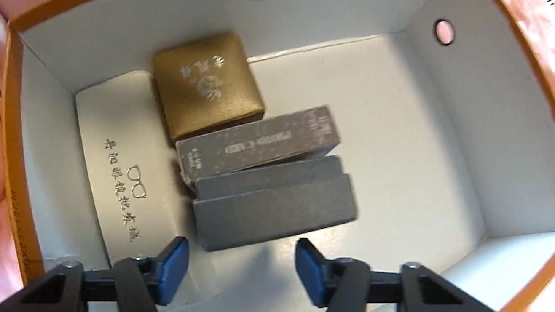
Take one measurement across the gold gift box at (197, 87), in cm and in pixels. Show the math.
Real span ~ 6.0 cm
Endpoints: (160, 98), (252, 73)
Span in the image = sqrt((252 - 160)**2 + (98 - 73)**2) = 95 px
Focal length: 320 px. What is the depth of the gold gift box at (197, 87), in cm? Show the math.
Distance from the camera = focal length * real span / span in the image = 320 * 6.0 / 95 = 20.2 cm
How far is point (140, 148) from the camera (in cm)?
19.7
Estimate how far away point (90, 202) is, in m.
0.19
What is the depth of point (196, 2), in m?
0.16
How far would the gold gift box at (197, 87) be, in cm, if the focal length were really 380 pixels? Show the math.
Distance from the camera = focal length * real span / span in the image = 380 * 6.0 / 95 = 24.0 cm
